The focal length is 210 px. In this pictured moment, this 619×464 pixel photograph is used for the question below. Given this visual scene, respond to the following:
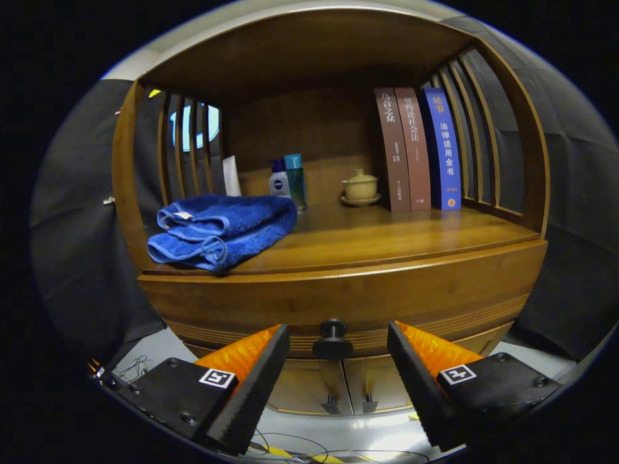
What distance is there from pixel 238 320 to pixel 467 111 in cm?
49.6

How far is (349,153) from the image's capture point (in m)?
0.46

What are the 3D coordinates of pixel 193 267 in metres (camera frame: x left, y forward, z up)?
(0.134, 0.213, -0.044)

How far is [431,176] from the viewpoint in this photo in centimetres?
31.8

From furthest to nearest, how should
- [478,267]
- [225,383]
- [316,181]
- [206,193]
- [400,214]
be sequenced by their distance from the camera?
[316,181]
[206,193]
[400,214]
[478,267]
[225,383]

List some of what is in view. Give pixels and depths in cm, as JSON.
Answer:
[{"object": "folded blue towel", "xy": [219, 230], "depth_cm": 22.2}, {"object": "drawer knob", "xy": [333, 338], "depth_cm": 16.3}, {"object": "lidded cup", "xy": [360, 186], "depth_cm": 39.2}, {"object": "bench", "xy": [384, 234], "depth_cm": 23.5}]

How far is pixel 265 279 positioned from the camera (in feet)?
0.60

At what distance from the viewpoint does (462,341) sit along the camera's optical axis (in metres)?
0.18

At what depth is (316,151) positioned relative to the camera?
18.69 inches

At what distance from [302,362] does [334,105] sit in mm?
590

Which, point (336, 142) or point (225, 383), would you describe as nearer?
point (225, 383)

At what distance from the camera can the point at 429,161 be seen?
30.7 cm

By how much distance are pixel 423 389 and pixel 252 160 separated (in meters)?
0.57

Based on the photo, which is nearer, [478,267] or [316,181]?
[478,267]

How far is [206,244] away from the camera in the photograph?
199 mm

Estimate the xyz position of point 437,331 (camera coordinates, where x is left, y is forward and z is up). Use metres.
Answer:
(-0.138, 0.177, -0.127)

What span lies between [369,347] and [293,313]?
9.8 cm

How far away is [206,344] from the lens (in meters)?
0.24
